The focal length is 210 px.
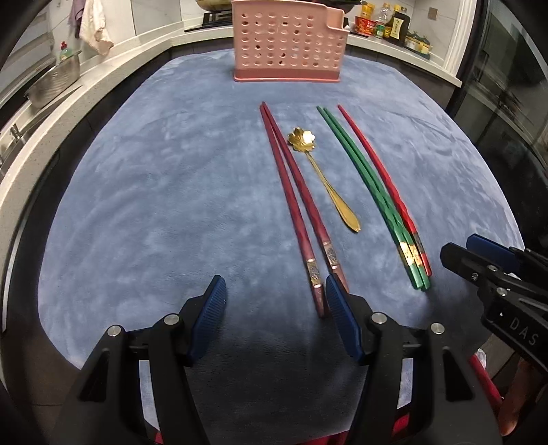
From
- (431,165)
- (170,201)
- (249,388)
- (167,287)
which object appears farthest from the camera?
(431,165)

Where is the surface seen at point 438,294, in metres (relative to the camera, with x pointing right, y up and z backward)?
(0.134, -0.059, -0.126)

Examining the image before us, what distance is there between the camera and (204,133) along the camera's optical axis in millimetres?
210

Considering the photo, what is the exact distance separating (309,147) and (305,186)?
0.161 feet

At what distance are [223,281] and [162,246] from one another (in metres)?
0.06

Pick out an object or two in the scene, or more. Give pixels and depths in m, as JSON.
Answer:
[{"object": "blue cloth", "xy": [154, 191], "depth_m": 0.169}, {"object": "pink perforated holder", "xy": [287, 45], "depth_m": 0.234}]

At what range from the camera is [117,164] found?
18.8 centimetres

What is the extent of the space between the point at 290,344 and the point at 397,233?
0.12 meters

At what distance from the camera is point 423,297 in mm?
126

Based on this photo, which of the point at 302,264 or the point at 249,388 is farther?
the point at 302,264

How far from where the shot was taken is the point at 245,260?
0.463 feet

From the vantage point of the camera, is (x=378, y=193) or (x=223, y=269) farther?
(x=378, y=193)

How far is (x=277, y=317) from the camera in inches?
4.82

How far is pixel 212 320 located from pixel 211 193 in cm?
10.7

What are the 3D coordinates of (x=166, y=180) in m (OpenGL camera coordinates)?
(-0.100, 0.039, -0.175)

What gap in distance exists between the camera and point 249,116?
0.23 metres

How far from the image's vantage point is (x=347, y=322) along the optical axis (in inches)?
3.15

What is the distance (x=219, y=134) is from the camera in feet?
0.68
